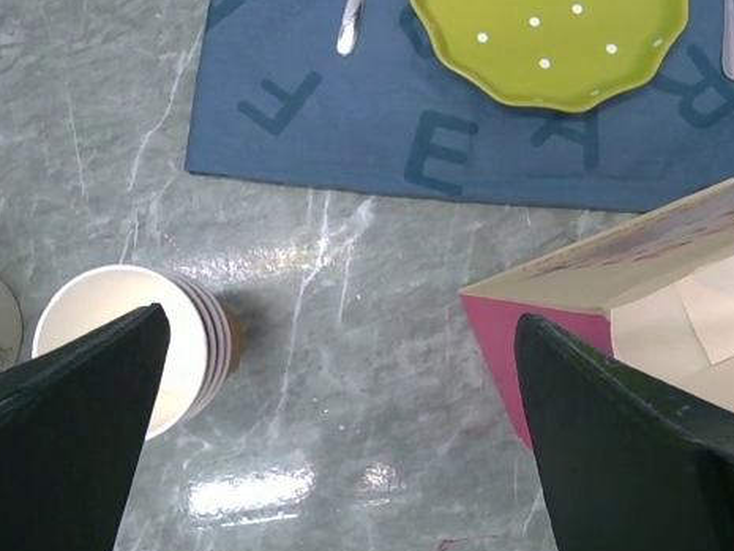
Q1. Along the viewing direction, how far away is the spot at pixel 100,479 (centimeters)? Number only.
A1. 11.5

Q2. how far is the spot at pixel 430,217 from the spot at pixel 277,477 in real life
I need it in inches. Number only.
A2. 8.2

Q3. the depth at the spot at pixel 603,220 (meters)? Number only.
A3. 0.432

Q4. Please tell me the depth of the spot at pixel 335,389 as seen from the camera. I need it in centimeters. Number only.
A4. 42.9

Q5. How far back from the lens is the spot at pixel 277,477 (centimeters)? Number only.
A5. 42.6

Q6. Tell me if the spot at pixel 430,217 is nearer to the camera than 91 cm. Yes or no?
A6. Yes

